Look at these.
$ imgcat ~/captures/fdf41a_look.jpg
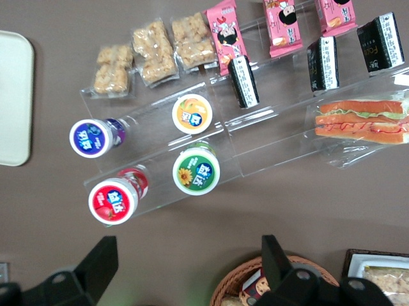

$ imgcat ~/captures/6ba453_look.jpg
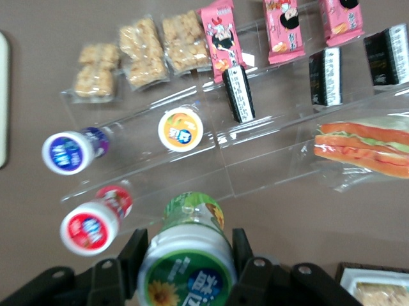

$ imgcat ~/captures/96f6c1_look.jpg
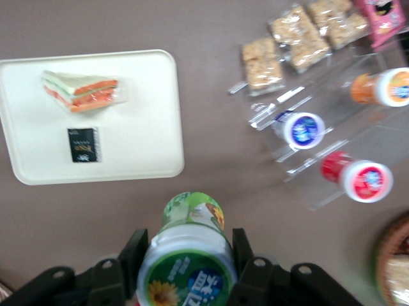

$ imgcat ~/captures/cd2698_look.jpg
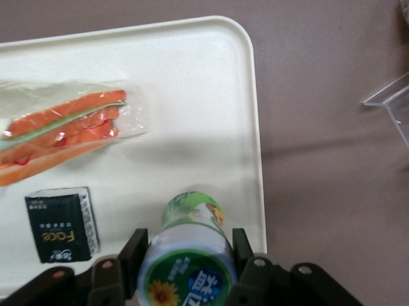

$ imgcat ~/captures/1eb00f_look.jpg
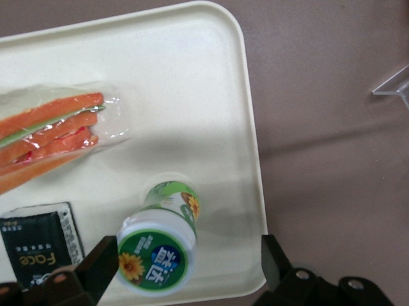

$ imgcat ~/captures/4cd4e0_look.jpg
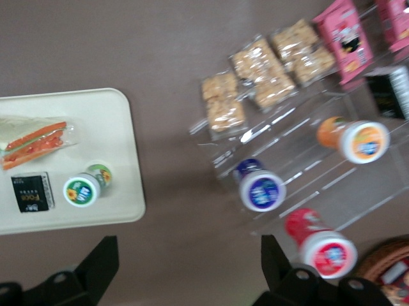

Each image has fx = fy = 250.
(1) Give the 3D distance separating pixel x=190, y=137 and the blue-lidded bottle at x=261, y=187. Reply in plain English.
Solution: The distance is about 20 centimetres.
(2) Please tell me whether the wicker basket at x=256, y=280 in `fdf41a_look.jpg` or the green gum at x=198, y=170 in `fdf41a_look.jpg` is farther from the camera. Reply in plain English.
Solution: The wicker basket, it's more distant.
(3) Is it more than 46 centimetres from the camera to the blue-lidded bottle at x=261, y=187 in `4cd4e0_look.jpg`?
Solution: nope
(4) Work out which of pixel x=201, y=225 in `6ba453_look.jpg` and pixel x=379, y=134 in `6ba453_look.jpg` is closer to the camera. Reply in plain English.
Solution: It looks like pixel x=201, y=225 in `6ba453_look.jpg` is nearer.
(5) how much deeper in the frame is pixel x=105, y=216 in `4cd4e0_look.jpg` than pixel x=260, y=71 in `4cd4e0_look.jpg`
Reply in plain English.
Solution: It's 9 centimetres farther away.
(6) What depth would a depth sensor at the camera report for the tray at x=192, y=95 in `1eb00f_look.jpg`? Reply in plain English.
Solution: 21 centimetres.
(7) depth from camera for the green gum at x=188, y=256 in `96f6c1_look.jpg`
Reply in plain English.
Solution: It's 12 centimetres away.
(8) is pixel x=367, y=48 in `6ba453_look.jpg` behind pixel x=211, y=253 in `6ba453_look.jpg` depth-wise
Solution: yep
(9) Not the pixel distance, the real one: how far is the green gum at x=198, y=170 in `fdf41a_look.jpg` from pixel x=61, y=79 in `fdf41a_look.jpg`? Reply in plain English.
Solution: Estimated: 39 centimetres.
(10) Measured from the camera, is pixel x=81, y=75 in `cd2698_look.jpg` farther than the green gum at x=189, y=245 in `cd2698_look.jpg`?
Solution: yep
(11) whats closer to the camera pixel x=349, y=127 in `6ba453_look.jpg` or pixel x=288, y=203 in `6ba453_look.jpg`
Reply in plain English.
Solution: Pixel x=349, y=127 in `6ba453_look.jpg`, by the look of it.
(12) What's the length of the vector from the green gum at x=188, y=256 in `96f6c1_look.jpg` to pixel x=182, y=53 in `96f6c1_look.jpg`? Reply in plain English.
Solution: My estimate is 46 centimetres.
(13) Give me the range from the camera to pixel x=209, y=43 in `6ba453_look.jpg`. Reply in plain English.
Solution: 38 centimetres, roughly.
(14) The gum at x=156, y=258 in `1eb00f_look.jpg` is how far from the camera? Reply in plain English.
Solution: Somewhere near 15 centimetres.
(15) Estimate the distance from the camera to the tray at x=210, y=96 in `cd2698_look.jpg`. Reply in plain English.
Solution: The tray at x=210, y=96 in `cd2698_look.jpg` sits about 24 centimetres away.
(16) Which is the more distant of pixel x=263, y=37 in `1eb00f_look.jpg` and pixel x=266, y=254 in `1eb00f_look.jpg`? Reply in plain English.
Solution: My answer is pixel x=263, y=37 in `1eb00f_look.jpg`.
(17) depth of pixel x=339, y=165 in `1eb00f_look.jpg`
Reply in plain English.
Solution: That's 22 centimetres.
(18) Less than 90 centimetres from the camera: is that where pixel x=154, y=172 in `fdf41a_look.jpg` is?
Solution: yep
